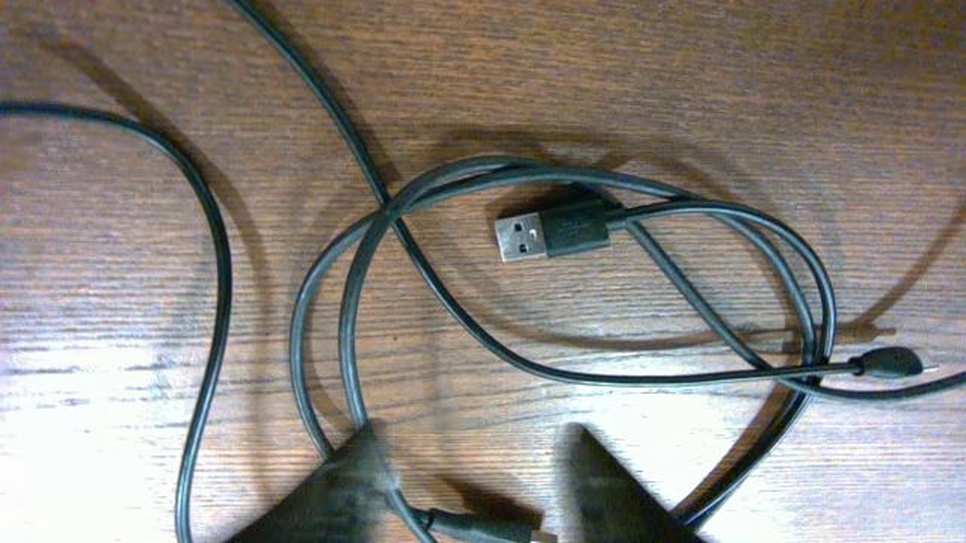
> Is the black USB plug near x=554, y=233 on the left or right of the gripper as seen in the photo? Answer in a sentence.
With the gripper as reference, the black USB plug near x=554, y=233 sits to the right.
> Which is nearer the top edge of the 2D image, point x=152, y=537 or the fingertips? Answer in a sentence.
The fingertips are closer to the top edge than point x=152, y=537.
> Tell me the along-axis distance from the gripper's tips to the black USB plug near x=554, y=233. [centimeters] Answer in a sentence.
For the fingertips to be even with the black USB plug near x=554, y=233, the arm must advance 5.5 centimetres.
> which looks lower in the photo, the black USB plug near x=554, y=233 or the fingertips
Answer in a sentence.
In the photo, the fingertips appear lower than the black USB plug near x=554, y=233.
